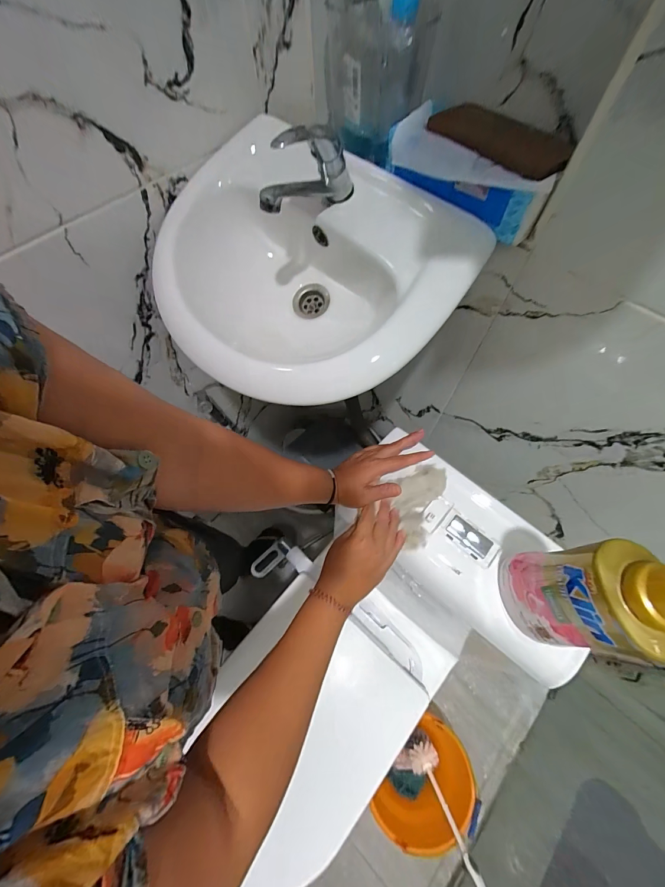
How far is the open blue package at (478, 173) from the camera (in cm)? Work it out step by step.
Opposite edges: (398, 122), (546, 201)
True size ≈ 19.1 cm
Apparent size = √((546 - 398)² + (201 - 122)²) = 168 px
Focal length ≈ 330 px
Distance = focal length · true size / apparent size = 330 · 19.1 / 168 = 37.5 cm
